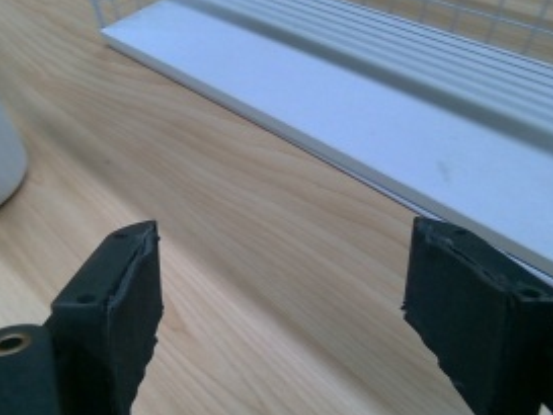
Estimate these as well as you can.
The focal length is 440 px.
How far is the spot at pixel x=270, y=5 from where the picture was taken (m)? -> 0.370 meters
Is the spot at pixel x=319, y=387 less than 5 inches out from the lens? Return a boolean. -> false
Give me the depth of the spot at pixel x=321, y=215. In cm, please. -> 24.2 centimeters
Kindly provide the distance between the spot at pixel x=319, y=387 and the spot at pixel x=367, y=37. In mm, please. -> 253 millimeters
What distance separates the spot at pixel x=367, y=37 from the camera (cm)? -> 33.0 centimeters
